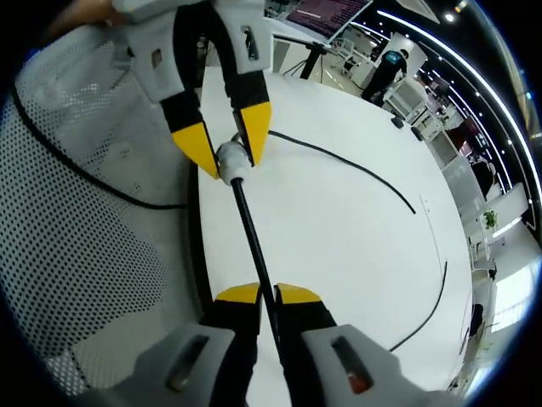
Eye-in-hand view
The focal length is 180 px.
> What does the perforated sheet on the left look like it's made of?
White mesh fabric
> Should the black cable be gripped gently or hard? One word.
Gently
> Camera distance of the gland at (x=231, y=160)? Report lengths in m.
about 0.110 m
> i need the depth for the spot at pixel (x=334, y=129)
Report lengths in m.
about 0.375 m
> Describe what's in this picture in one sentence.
Two grippers with yellow tips hold a black cable with a small light grey fitting on it over a white table, with an office-like room in the background.
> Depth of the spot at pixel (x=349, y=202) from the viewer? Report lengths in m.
about 0.286 m
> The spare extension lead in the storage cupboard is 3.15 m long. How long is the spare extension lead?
The spare extension lead is 3.15 m long.
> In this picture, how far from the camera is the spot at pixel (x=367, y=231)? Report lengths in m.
about 0.273 m
